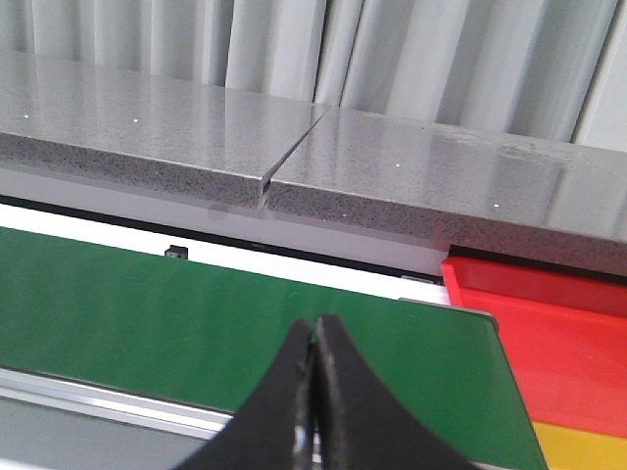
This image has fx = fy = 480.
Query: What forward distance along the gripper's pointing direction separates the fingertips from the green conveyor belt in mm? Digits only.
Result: 171
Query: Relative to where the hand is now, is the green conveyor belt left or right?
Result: left
